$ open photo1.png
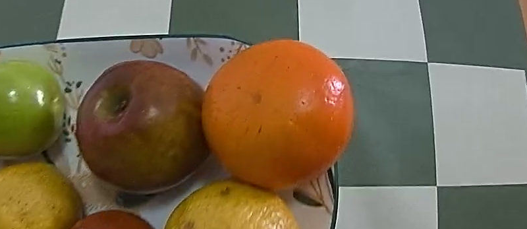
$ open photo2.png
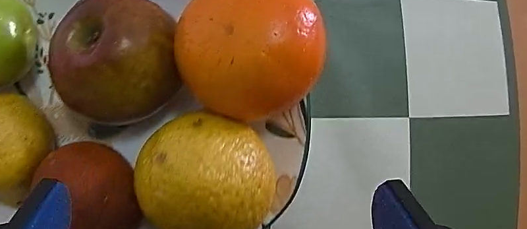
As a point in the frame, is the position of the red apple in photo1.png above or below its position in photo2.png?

below

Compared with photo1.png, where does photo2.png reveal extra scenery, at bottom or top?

bottom

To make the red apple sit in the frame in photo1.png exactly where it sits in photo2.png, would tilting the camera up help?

no

